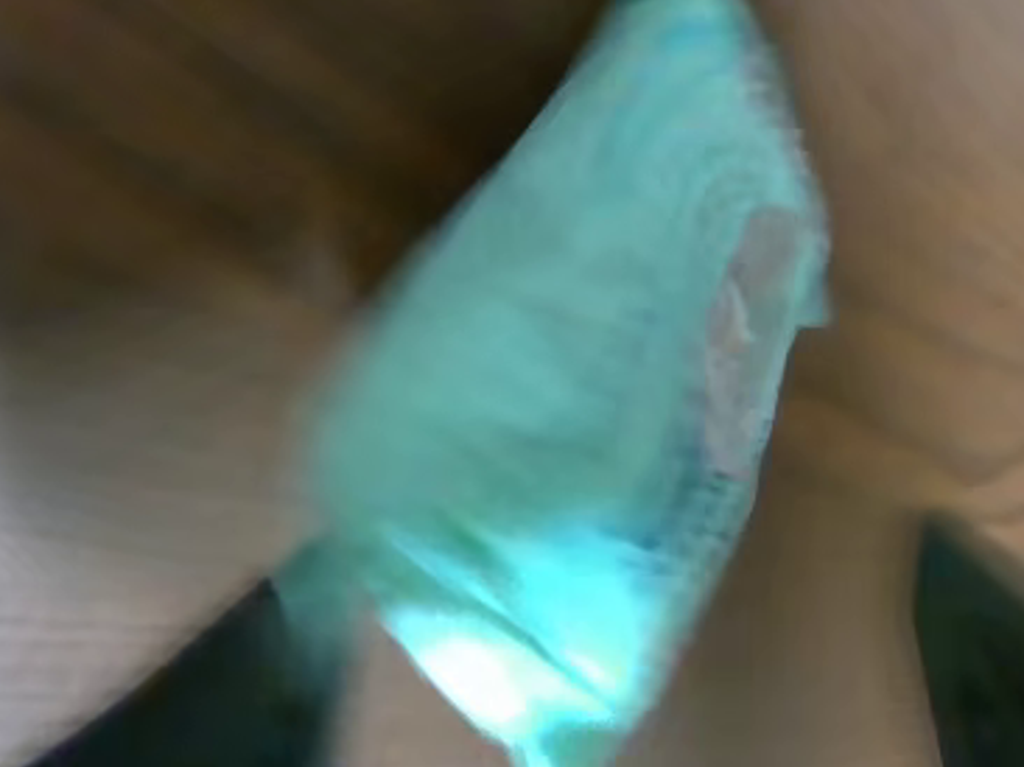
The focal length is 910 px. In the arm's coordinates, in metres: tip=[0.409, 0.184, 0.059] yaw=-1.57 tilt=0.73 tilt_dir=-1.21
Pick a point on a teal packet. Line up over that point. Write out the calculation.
Teal packet: at (549, 396)
Spot straight below the gripper: (485, 522)
Gap right in the image ≈ 0.011 m
Gap up in the image ≈ 0.014 m
Image right, in the arm's axes = (cos(yaw), sin(yaw)) = (cos(-1.57), sin(-1.57)) = (0.001, -1.000)
Image up, in the arm's axes = (-sin(yaw), cos(yaw)) = (1.000, 0.001)
Move = gap right × image right + gap up × image up = 0.011 × (0.001, -1.000) + 0.014 × (1.000, 0.001) = (0.014, -0.011) m
Target = tip + move = (0.409, 0.184) + (0.014, -0.011) = (0.423, 0.173) m
Length of the move = √(0.014² + (-0.011)²) = 0.018 m
Already lined up (within 0.02 m)? 0.018 < 0.02, so yes
